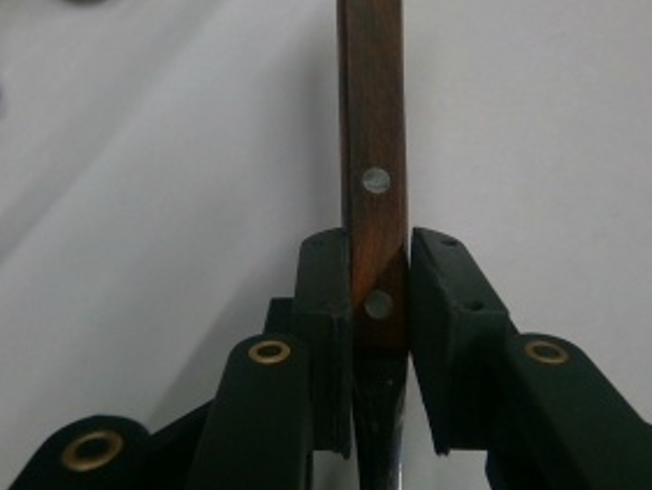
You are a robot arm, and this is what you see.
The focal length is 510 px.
From the camera, how far is the fork near 370,182? 0.091 metres
Find the depth of the point at 22,177. 0.131 metres
Going by depth from the camera, is the point at 230,219 the nearer one relative to the point at 87,10? Yes
Let me know whether the point at 52,126 is farther from the camera than 0.2 metres. No
The point at 462,145 is how far from the camera? 0.145 metres
Which sits in front relative to the camera, the point at 532,358 or the point at 112,107? The point at 532,358
For the log: distance between the point at 22,177 and the fork near 370,182? 0.096 metres
